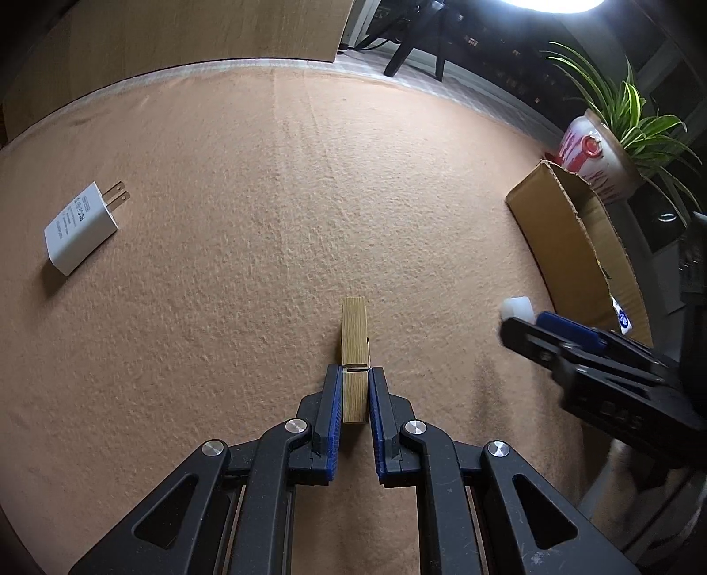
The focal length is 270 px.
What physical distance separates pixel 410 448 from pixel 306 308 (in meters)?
0.084

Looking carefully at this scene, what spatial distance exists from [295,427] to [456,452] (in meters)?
0.052

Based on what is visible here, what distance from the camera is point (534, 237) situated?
21.3 cm

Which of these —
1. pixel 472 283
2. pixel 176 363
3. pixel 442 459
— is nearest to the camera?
pixel 442 459

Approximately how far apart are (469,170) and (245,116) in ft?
0.705

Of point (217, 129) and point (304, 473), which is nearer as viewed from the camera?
point (304, 473)

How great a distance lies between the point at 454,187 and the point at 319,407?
0.208 meters

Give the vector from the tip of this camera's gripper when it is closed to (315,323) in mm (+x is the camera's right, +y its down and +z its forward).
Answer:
(-19, -24, 4)

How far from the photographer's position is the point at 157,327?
0.353ft

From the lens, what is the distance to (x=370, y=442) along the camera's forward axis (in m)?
0.121

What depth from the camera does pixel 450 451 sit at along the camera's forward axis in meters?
0.068

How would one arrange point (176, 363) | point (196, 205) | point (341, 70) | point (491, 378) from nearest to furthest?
point (176, 363), point (196, 205), point (491, 378), point (341, 70)

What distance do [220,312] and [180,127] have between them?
164mm

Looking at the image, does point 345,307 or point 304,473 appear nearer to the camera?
point 304,473

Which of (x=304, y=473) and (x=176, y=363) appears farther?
(x=176, y=363)

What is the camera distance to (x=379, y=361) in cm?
13.8

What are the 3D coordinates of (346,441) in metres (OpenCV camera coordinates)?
(-0.004, 0.066, 0.118)

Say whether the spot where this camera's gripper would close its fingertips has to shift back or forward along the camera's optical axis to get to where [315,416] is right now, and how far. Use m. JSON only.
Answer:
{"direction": "back", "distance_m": 0.042}

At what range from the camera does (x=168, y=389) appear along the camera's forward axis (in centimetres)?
10.0

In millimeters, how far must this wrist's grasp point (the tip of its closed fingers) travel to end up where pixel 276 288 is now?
57

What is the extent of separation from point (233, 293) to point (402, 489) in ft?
0.435

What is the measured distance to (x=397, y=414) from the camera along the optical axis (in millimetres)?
90

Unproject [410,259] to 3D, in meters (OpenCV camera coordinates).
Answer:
(0.035, -0.027, 0.167)

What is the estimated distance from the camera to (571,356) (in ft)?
0.317

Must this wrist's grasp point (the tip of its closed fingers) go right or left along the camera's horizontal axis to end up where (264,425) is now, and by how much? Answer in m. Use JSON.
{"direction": "left", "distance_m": 0.041}

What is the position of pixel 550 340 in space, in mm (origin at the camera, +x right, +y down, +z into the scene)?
(104, 21, 117)

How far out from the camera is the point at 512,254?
0.207 metres
